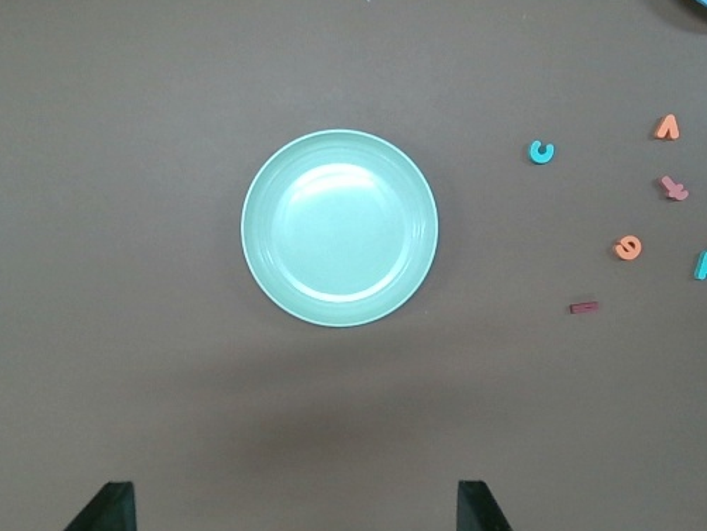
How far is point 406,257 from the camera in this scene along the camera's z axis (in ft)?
1.87

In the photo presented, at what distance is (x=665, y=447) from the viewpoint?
0.61 m

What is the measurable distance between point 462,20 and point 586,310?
1.086 ft

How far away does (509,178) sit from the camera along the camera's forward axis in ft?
1.91

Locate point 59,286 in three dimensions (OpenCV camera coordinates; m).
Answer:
(-0.310, 0.022, 0.562)

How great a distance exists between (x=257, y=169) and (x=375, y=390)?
0.27 meters

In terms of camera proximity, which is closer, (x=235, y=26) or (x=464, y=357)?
(x=235, y=26)

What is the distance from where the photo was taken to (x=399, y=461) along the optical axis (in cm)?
59.8

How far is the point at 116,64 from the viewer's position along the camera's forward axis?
54.8cm

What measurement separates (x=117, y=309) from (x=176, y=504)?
228 mm

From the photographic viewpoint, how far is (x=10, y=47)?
540 mm

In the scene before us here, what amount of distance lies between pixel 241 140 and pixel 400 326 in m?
0.26

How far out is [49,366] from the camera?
568 millimetres

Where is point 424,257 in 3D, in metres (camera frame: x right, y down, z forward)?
(0.072, -0.008, 0.560)

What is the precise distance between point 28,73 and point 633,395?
725 mm

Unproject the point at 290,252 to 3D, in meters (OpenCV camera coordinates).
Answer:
(-0.065, -0.013, 0.565)

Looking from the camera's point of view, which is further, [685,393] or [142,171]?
[685,393]

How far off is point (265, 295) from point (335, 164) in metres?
0.15

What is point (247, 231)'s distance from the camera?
0.55 meters

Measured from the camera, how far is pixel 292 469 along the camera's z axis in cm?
59.2
